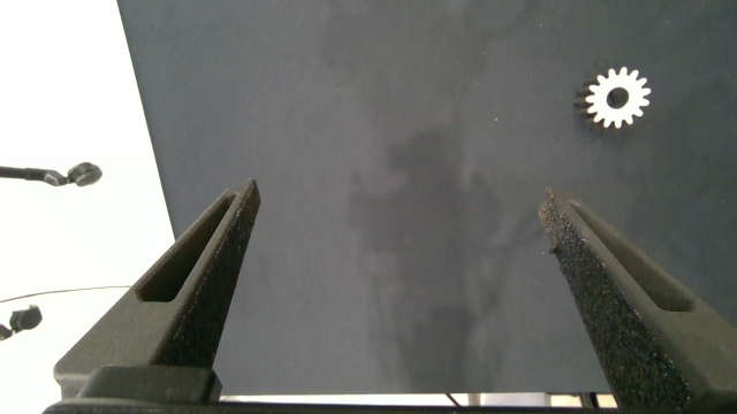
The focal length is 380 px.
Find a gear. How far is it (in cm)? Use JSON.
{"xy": [620, 81], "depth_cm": 26.7}
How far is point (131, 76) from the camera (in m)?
0.348
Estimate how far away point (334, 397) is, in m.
0.388
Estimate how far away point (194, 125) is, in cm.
34.8
